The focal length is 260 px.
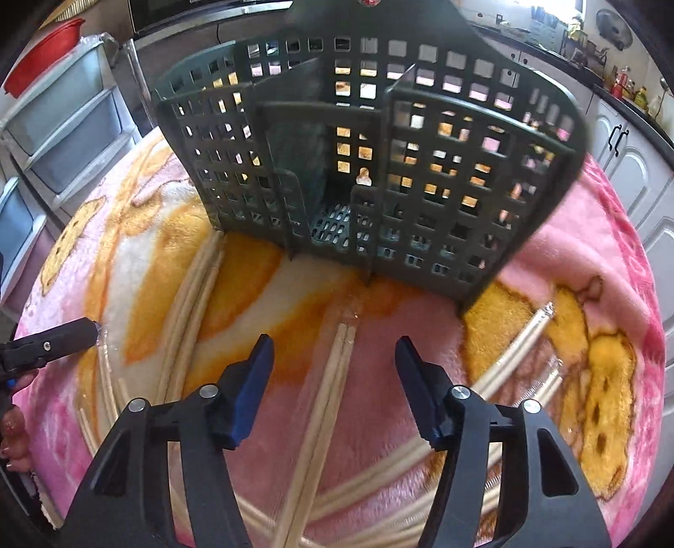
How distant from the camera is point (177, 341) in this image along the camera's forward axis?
127mm

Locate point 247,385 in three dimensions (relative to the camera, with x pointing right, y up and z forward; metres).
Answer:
(-0.031, -0.039, 0.083)

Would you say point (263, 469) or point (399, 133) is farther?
point (263, 469)

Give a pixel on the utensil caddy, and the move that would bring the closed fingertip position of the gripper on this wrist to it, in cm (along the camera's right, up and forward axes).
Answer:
(362, 169), offset (1.8, 11.1, 3.9)

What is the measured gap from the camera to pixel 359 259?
14.0 cm

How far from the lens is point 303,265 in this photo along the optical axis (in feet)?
0.509

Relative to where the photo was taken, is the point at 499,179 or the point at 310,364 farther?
the point at 310,364

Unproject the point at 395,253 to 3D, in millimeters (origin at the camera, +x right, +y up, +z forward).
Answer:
(30, 12, 123)

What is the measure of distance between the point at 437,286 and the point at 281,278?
0.292 ft

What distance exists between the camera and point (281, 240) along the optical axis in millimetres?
154

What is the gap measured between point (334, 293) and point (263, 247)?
0.189 ft

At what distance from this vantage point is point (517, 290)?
5.45 inches

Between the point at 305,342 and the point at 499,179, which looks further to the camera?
the point at 305,342

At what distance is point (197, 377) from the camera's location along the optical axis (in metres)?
0.122

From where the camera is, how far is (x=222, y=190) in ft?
0.428

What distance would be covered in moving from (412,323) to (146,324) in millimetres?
169

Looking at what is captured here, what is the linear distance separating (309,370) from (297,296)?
1.67 inches

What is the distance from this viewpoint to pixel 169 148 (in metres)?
0.265
